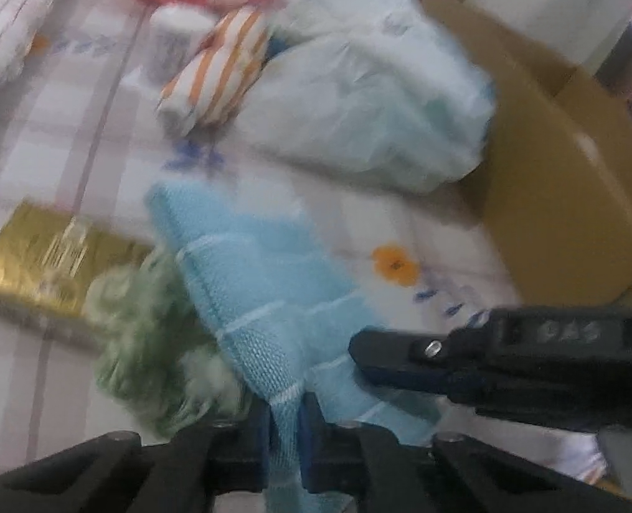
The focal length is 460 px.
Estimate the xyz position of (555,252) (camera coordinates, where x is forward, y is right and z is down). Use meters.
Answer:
(0.309, 0.176, -0.006)

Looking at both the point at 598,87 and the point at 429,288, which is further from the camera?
the point at 598,87

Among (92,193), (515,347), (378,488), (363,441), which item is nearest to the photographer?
(378,488)

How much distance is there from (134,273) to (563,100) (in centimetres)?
64.6

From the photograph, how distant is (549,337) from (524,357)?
11mm

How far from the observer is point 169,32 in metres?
0.29

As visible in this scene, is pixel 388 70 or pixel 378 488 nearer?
pixel 378 488

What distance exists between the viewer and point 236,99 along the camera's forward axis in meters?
0.31

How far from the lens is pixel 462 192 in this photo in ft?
1.32

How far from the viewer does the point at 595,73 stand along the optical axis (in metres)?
1.52

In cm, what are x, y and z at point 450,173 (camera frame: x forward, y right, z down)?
(32.2, 9.7, -6.0)

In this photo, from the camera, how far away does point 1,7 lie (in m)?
0.25

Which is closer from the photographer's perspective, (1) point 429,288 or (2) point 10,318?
(2) point 10,318

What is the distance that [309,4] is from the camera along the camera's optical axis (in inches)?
14.03

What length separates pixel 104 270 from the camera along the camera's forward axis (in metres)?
0.19

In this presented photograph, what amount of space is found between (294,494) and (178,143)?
244mm

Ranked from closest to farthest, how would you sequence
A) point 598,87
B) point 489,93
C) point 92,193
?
point 92,193 < point 489,93 < point 598,87

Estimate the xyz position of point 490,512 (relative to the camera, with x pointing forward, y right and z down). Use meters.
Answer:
(0.063, 0.029, 0.040)

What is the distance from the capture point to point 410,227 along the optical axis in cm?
34.0

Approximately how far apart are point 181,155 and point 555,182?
0.27 metres

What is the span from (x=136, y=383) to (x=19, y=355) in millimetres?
65

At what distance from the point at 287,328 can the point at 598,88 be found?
61.3 centimetres

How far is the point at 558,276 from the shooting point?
0.31 meters
